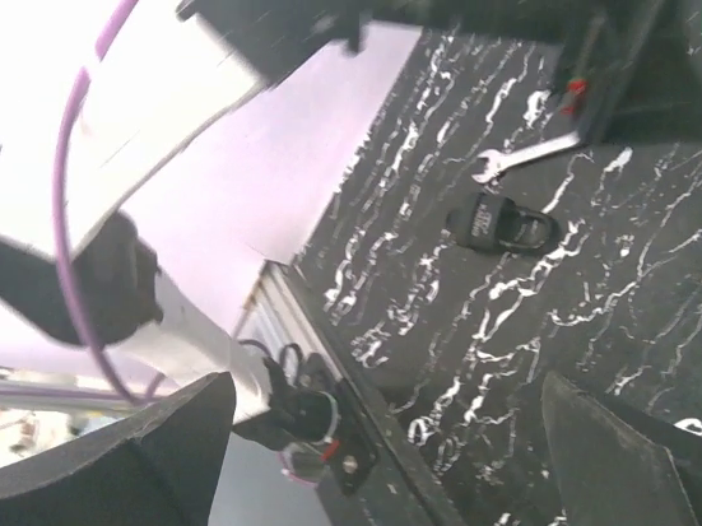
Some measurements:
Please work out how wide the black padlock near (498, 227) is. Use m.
0.056 m
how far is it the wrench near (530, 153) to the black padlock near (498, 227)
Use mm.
84 mm
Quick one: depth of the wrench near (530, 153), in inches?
21.5 in
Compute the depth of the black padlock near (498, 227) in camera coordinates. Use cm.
53.3 cm
